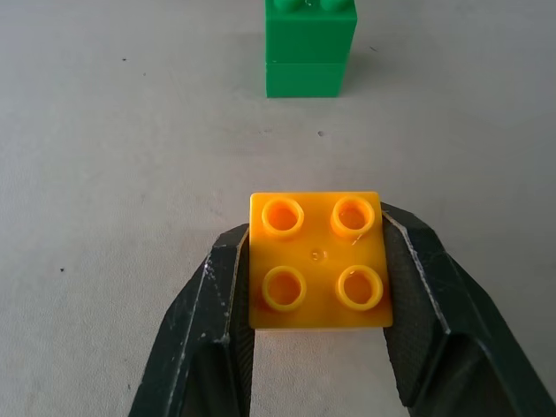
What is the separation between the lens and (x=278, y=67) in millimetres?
134

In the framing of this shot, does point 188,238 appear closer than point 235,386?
No

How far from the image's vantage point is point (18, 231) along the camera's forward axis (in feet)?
0.406

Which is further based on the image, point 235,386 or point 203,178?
point 203,178

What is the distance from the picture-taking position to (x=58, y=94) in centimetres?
14.9

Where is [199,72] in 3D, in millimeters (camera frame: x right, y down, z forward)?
(-35, -61, 154)

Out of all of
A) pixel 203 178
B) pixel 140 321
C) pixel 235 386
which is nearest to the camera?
pixel 235 386

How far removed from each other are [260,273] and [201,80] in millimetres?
103

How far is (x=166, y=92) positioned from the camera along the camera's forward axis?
0.489 feet

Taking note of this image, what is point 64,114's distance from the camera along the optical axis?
0.474 feet

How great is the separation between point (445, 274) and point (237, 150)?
94mm

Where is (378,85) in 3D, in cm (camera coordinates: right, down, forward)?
(4.4, -5.4, 15.0)

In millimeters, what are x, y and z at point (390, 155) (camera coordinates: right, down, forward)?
(44, -21, 136)

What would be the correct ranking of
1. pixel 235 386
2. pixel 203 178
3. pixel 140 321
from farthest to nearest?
pixel 203 178, pixel 140 321, pixel 235 386

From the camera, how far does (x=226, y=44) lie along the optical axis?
6.31 inches

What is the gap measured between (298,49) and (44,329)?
5.05 inches

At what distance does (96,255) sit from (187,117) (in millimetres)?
64

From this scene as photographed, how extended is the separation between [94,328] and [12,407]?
30mm

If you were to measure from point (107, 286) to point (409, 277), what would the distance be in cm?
9.6

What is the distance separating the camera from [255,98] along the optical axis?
0.148 metres

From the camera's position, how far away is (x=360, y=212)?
0.089m

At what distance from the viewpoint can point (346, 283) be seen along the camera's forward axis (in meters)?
0.082

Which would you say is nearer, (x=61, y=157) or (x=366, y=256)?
(x=366, y=256)
